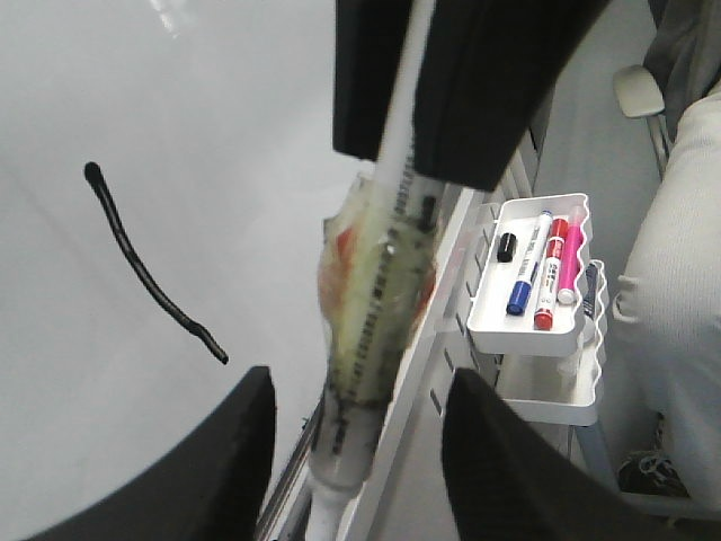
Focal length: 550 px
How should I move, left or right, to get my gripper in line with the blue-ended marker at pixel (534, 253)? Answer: Right
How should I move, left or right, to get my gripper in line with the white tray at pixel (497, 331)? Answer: Right
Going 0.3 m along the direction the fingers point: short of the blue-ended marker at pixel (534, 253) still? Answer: Yes
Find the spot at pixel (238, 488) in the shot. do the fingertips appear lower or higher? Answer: Higher
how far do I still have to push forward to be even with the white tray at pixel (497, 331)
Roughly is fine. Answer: 30 cm
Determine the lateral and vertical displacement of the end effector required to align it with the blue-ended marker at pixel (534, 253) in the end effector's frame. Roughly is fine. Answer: Right: 17 cm, down: 12 cm
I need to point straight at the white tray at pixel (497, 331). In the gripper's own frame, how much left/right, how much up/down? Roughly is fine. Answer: Right: 12 cm, down: 15 cm
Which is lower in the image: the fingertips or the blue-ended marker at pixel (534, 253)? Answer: The fingertips
